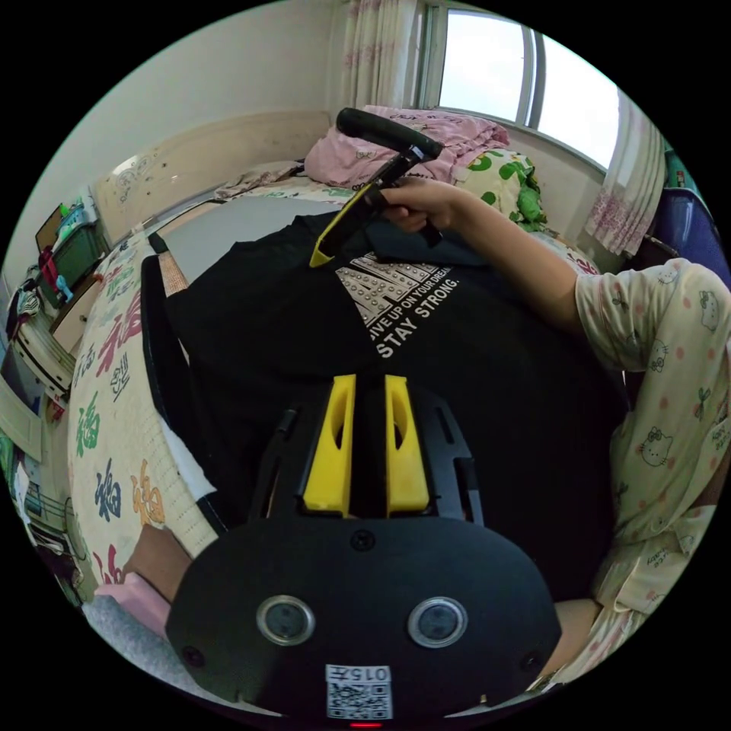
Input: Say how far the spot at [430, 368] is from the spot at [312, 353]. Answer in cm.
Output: 15 centimetres.
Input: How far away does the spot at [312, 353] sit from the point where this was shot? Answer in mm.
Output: 253 millimetres.
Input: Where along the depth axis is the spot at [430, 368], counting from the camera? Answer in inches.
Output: 10 inches.
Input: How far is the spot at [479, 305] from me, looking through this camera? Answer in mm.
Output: 334 millimetres.
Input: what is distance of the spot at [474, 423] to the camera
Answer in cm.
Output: 22 centimetres.
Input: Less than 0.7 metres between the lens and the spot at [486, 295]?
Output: Yes.
